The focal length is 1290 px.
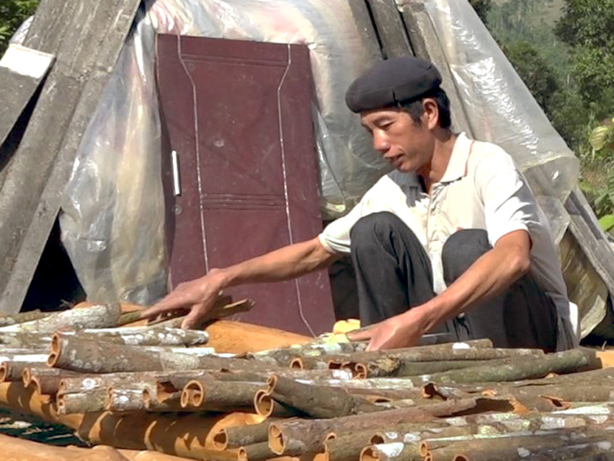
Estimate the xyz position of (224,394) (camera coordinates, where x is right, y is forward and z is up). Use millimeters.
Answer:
(-130, 2044, -260)

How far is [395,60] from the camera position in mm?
3543

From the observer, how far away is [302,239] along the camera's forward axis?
5.70 m

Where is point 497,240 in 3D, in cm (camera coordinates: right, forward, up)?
(47, 321, -3)

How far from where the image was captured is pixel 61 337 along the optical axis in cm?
225

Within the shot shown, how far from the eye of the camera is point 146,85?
17.8 feet

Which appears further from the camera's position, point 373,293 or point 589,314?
point 589,314

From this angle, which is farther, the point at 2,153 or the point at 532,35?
the point at 532,35

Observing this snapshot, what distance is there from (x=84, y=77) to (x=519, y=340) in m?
2.50

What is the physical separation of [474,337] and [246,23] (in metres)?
2.74

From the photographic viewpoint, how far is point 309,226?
573cm

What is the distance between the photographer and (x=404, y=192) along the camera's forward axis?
3742 mm

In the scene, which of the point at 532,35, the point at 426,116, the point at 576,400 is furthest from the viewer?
the point at 532,35

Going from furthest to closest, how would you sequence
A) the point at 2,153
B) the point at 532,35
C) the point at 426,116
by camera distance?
1. the point at 532,35
2. the point at 2,153
3. the point at 426,116

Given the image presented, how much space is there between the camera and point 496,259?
308 centimetres

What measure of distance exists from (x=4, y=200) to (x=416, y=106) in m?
2.33

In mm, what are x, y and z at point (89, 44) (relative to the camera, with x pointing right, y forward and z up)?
(-897, 5326, 765)

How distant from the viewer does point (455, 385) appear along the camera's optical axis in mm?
2467

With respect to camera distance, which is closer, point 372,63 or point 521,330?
point 521,330

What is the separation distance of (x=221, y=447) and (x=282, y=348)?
0.74m

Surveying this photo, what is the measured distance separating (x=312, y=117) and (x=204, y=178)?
63cm

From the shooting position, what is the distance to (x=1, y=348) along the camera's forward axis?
8.57 ft

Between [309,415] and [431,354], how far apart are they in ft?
2.19
